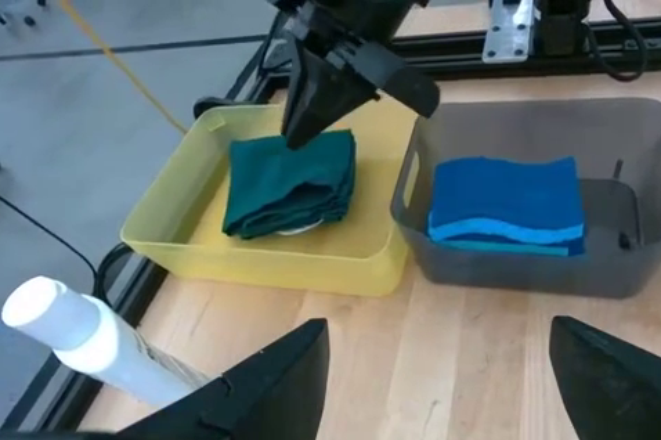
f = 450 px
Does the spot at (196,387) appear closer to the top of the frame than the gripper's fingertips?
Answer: no
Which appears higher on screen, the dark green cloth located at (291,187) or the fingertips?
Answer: the dark green cloth located at (291,187)
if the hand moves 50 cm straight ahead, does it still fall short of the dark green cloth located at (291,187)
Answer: no
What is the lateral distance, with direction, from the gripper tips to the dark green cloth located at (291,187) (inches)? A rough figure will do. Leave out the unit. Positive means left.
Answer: 4
